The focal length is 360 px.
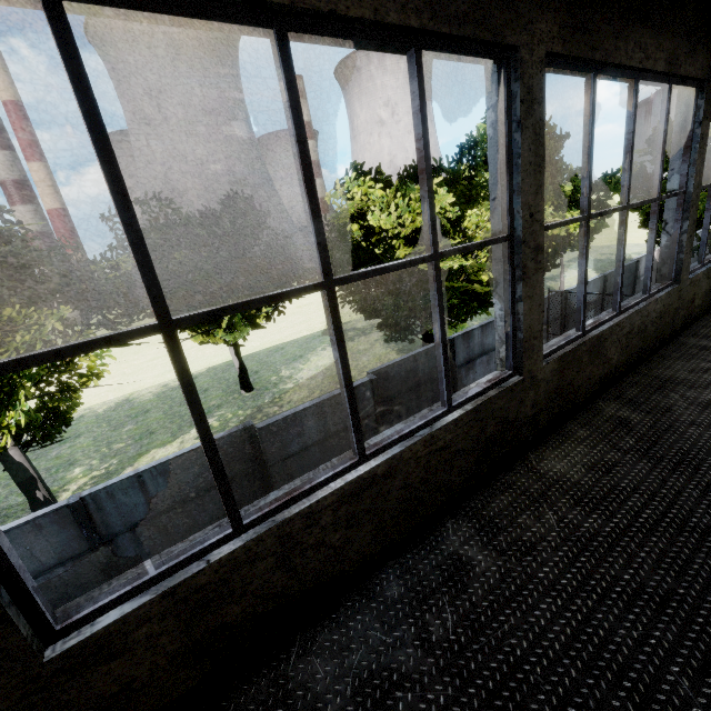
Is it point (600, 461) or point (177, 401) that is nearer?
point (600, 461)

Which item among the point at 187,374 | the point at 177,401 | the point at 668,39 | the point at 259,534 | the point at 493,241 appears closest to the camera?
the point at 187,374

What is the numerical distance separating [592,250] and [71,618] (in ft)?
171

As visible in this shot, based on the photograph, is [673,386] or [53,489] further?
[53,489]

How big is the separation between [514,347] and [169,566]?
3.17 m

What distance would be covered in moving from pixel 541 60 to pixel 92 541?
331 inches

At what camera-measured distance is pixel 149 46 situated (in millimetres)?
54312

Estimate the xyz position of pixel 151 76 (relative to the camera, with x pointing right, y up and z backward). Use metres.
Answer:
(-32.02, 43.89, -55.84)

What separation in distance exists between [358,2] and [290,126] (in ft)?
2.38

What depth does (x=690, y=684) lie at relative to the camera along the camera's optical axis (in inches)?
73.6

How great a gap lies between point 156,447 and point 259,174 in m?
63.9

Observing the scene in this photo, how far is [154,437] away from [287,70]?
1690 centimetres

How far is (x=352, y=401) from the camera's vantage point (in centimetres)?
243

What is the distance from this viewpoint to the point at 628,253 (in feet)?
120

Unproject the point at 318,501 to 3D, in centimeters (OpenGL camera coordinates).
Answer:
(-24, -96, -233)

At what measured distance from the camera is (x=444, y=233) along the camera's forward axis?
981 cm

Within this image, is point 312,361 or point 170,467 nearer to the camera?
point 170,467

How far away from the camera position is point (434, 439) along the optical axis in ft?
9.44

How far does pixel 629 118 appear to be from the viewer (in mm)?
3867

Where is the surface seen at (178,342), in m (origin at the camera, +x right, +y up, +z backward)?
(-0.87, 0.06, -1.75)

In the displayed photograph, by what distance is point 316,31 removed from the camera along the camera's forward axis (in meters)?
1.84

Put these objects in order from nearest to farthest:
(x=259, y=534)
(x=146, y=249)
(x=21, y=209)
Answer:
1. (x=146, y=249)
2. (x=259, y=534)
3. (x=21, y=209)

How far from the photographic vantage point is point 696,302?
6.05 meters
